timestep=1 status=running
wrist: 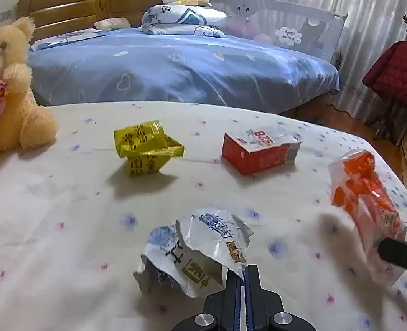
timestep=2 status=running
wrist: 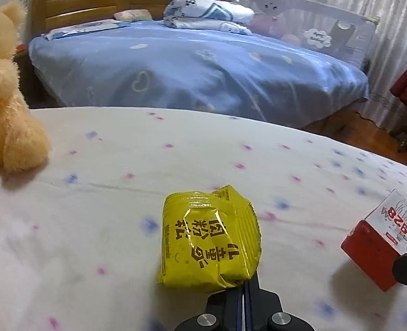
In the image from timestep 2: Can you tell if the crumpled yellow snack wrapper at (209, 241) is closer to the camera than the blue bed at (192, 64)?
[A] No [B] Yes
[B] Yes

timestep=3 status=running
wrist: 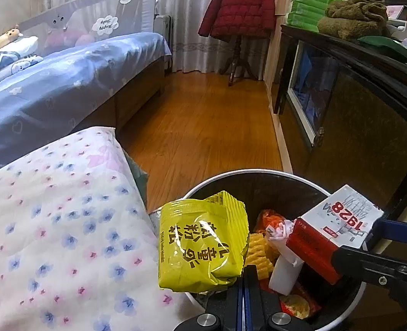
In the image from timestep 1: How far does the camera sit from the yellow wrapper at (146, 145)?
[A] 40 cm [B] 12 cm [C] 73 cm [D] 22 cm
[D] 22 cm

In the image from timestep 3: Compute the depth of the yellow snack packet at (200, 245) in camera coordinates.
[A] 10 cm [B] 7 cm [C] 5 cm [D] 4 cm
[A] 10 cm

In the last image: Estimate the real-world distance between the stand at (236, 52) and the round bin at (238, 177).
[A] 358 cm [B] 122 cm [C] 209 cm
[C] 209 cm

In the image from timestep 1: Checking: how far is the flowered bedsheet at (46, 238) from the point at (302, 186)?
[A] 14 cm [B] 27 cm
[B] 27 cm

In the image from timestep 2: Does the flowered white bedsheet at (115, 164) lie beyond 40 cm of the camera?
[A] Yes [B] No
[B] No

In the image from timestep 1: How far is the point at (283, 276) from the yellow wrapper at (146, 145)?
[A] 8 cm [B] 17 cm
[B] 17 cm

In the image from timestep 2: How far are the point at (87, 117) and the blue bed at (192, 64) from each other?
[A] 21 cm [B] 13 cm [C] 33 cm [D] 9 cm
[A] 21 cm

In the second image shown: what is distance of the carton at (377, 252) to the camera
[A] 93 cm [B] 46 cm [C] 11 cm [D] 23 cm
[C] 11 cm

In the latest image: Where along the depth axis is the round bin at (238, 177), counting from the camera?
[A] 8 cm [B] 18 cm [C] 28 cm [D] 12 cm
[C] 28 cm

